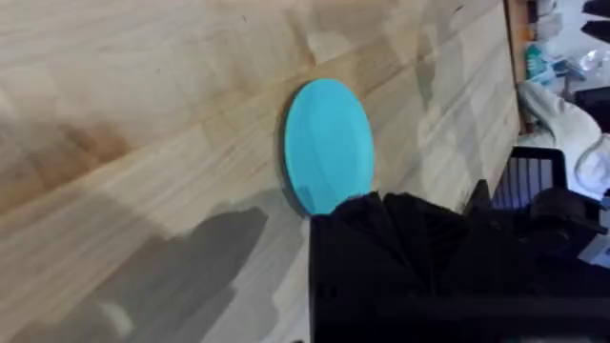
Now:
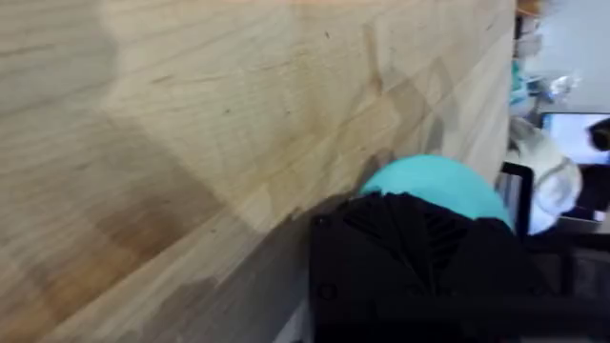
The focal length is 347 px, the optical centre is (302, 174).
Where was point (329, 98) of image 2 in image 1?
[255, 65]
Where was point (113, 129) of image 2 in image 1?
[71, 77]
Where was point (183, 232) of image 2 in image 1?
[130, 149]
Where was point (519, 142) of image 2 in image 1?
[550, 120]
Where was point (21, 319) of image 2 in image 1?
[22, 183]
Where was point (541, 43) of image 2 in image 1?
[561, 22]
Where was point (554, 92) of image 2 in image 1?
[585, 69]
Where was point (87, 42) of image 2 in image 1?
[49, 26]
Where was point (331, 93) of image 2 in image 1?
[256, 62]
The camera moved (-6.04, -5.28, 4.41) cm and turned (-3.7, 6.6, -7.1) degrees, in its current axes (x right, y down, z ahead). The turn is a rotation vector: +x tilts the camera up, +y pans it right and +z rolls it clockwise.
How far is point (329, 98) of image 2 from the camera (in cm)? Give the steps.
Same point in image 1: (255, 65)
Lens distortion: small
Without the rotation = (255, 65) rotated by (3.7, -6.6, 7.1) degrees = (228, 30)
Parallax in x = 228 - 329 = -101 px
Pixels from centre = 228 - 302 = -74 px
Depth = (focal length * move right - pixels from centre * move ahead) / parallax = (347 * (-6.04) - (-74) * 4.41) / (-101) = (-2095.88 - (-326.34)) / (-101) = -1769.54 / (-101) = 17.5 cm
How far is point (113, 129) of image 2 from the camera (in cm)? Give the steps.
Same point in image 1: (71, 77)
Lens distortion: small
Without the rotation = (71, 77) rotated by (3.7, -6.6, 7.1) degrees = (19, 8)
Parallax in y = 8 - 129 = -121 px
Pixels from centre = 8 - 174 = -166 px
Depth = (focal length * move down - pixels from centre * move ahead) / parallax = (347 * (-5.28) - (-166) * 4.41) / (-121) = (-1832.16 - (-732.06)) / (-121) = -1100.1 / (-121) = 9.1 cm
